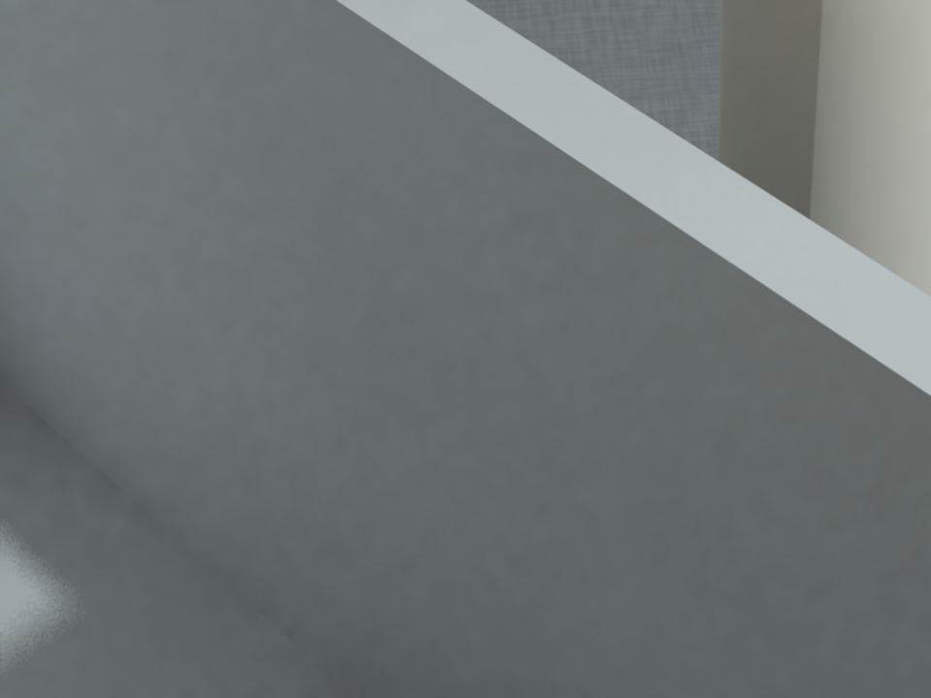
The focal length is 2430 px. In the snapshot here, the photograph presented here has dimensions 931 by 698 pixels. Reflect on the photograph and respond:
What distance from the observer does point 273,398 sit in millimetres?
492

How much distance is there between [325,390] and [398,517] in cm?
2.9

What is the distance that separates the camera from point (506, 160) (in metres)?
0.368

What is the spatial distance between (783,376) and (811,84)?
0.198ft

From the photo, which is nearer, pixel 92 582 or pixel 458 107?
pixel 458 107

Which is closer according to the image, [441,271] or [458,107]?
[458,107]

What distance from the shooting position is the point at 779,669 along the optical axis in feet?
1.283

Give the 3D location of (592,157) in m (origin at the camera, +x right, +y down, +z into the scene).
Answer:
(0.018, -0.028, 0.353)

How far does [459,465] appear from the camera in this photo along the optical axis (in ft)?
1.448

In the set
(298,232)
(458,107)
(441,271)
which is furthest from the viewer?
(298,232)

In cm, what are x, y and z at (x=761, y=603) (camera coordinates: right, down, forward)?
(4.7, 4.0, 38.3)

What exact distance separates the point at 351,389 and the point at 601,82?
1371mm

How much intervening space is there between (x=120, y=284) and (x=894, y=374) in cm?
24.0

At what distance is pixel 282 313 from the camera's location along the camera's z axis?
1.524 feet

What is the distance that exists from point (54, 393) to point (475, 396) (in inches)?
8.09

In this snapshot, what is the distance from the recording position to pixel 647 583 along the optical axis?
410 millimetres

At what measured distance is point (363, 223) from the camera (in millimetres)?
417

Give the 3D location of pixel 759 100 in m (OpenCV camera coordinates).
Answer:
(0.048, -0.041, 0.396)

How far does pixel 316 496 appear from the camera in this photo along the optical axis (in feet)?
1.652

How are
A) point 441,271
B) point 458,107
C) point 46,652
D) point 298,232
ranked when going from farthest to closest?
point 46,652 → point 298,232 → point 441,271 → point 458,107

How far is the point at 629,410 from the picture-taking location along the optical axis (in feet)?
1.252

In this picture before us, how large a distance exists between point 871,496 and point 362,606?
196 mm
